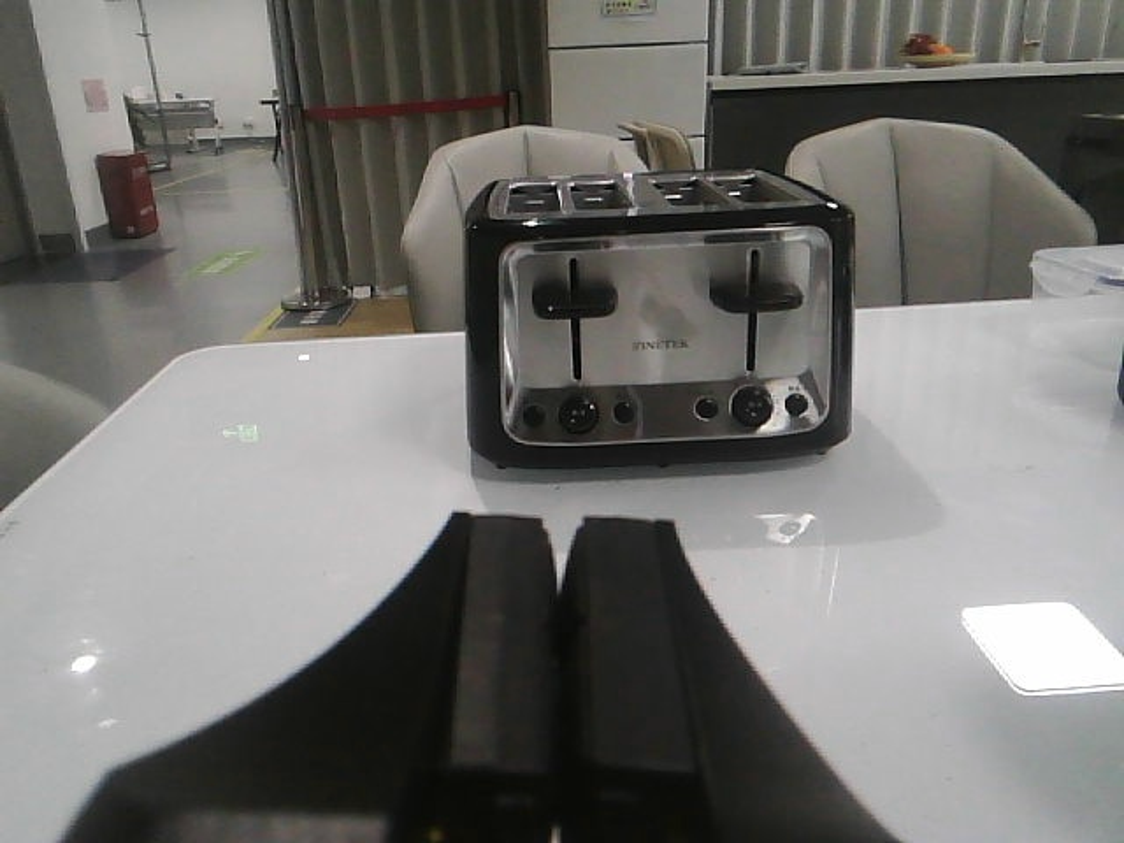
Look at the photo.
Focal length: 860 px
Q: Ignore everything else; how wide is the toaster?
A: 25 centimeters.
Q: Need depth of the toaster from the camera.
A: 56 centimeters.
